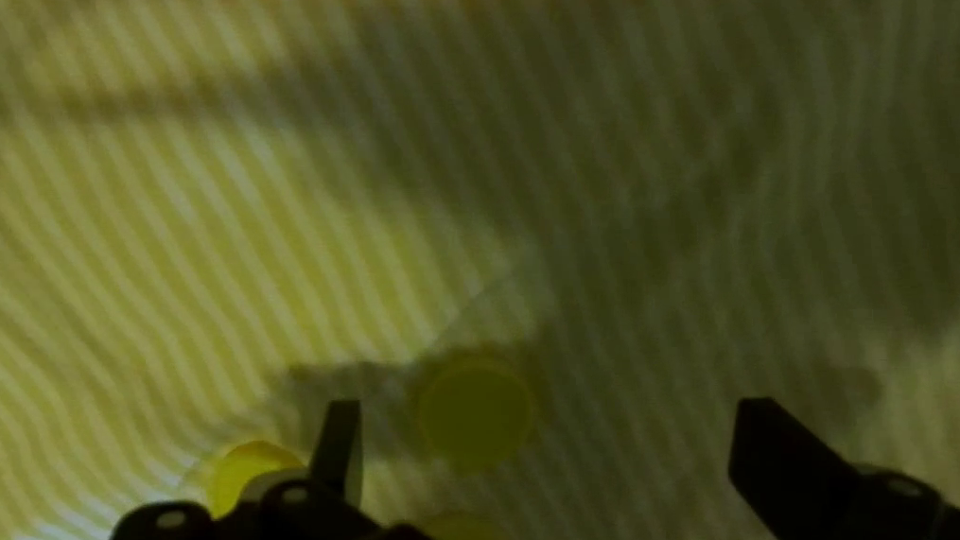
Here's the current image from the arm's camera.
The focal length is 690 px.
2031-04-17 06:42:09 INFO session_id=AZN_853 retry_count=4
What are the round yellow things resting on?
A striped cloth.
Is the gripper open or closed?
The gripper is open, with its two fingers spread apart.
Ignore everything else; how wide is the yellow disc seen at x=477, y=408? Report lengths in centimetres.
Around 3.1 centimeters, I'd say.
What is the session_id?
The session_id is AZN_853.
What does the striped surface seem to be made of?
It seems to be made of fabric.
